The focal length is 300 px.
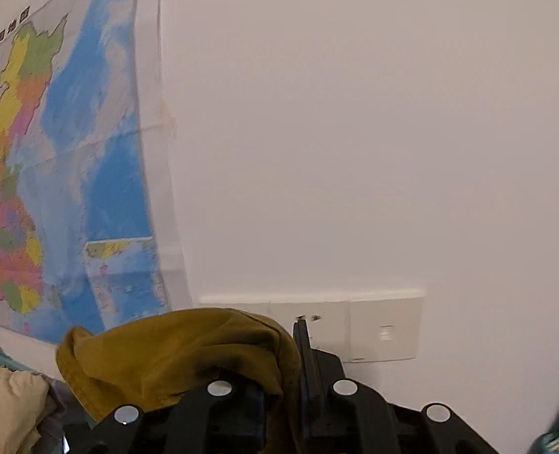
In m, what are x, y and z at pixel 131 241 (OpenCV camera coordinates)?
(-0.199, 0.017, 0.374)

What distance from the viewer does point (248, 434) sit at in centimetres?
6.1

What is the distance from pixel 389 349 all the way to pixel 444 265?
11.5cm

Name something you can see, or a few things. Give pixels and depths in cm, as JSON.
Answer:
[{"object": "wall map", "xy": [45, 211], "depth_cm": 40.8}]

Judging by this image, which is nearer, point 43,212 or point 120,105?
point 120,105

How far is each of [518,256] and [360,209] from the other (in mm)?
201

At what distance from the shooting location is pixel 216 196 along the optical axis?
341mm

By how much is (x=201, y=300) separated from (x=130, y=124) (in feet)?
0.791

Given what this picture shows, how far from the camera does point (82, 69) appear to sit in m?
0.331

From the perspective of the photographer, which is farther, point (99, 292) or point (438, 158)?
point (99, 292)

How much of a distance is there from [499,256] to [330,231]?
0.660ft

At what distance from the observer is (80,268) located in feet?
1.326

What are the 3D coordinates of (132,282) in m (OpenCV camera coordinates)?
(-0.205, 0.074, 0.382)

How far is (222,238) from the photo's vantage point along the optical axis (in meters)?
0.345

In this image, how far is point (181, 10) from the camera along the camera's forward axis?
0.986 ft

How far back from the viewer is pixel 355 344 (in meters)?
0.323

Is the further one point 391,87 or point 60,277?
point 60,277

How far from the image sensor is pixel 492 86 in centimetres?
25.7
